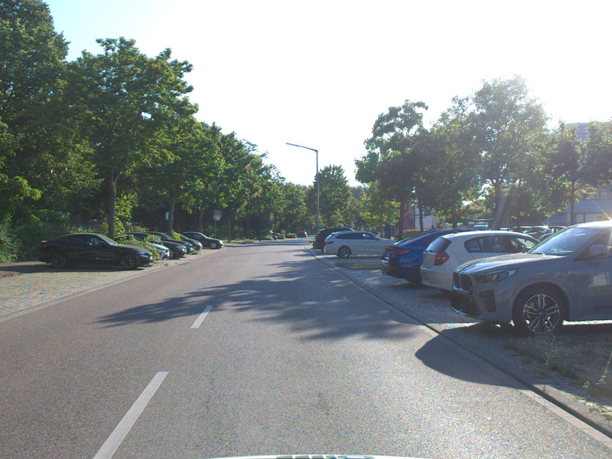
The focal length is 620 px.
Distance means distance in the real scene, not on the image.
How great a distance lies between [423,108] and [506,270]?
18547 millimetres

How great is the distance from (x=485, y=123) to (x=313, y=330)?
70.2ft

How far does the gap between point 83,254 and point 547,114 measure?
21.6 meters

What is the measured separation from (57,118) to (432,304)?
19.3m

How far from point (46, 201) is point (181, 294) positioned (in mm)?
24172

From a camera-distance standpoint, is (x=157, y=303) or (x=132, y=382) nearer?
(x=132, y=382)

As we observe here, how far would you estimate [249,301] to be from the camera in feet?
44.5

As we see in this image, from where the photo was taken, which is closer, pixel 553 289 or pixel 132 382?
pixel 132 382

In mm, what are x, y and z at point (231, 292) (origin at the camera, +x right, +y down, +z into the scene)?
(-1879, 1506, 15519)

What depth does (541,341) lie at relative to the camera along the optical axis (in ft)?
26.7

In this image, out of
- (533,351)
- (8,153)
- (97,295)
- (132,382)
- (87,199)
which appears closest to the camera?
(132,382)

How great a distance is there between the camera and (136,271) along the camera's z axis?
86.7 ft

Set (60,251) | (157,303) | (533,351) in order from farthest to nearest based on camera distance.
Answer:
(60,251), (157,303), (533,351)

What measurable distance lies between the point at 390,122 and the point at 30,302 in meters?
16.6

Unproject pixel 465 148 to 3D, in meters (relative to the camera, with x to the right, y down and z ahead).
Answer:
(7.19, -3.51, 28.06)

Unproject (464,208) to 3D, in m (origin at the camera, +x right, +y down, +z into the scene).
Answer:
(11.63, -1.46, 45.58)

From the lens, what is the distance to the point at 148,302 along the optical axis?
44.9 feet

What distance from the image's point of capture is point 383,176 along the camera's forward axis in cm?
2636

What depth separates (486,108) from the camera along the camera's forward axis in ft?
91.8

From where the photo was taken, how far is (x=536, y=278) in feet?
28.4

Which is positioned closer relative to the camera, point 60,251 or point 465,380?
point 465,380

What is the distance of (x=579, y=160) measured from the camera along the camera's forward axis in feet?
71.9

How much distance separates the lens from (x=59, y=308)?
43.1 ft
